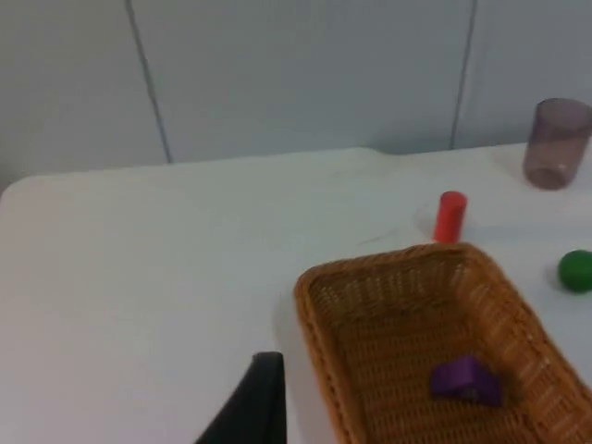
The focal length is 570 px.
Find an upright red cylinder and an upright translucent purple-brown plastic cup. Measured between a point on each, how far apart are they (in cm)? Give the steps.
Upright red cylinder: at (450, 215), depth ≈ 63.8 cm
Upright translucent purple-brown plastic cup: at (558, 144), depth ≈ 68.5 cm
Gap across the image ≈ 16.4 cm
Depth gap = 68.5 - 63.8 = 4.7 cm
Straight-line distance = √(gap across the image² + depth gap²) = √(16.4² + 4.7²) = 17.1 cm
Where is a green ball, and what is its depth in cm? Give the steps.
Position in the image: (575, 270)
Edge pixels: (574, 251), (574, 292)
Size in pixels = 292 - 251 = 41 px
Real size ≈ 4.4 cm
Distance = focal length × real size / size in pixels = 570 × 4.4 / 41 = 61.2 cm
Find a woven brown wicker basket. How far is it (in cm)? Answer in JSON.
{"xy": [388, 265], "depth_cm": 56.4}
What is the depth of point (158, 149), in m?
0.808
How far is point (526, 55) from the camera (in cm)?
75.4
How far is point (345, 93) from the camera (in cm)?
77.1
